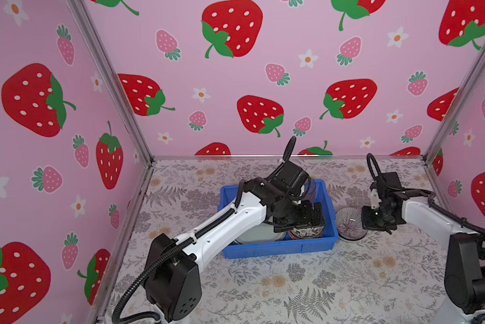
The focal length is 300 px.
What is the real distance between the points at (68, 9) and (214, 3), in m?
0.391
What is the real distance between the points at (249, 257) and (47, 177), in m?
0.588
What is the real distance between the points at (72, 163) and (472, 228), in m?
0.976
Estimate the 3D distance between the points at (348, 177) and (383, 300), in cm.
48.4
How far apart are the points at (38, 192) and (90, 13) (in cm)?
52.6
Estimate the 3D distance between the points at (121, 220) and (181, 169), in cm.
29.4
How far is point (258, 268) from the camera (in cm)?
93.7
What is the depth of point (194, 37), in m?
0.906
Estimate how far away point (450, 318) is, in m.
0.565
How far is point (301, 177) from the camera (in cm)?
68.0
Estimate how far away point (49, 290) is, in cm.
72.4
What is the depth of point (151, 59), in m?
0.947
